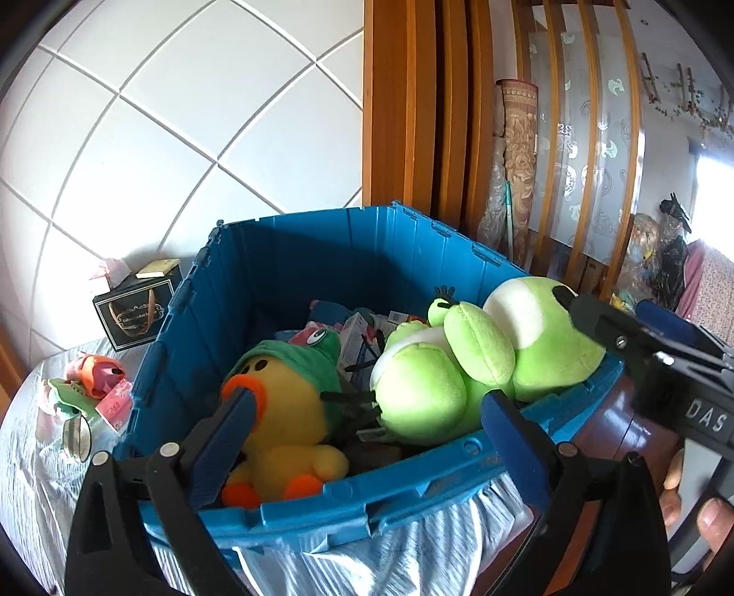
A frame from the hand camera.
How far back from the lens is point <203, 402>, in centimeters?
22.8 cm
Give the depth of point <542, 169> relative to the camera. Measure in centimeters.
102.5 cm
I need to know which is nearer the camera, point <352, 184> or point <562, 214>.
Point <352, 184>
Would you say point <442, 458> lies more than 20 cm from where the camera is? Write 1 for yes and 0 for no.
0
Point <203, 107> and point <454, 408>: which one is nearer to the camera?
Point <454, 408>
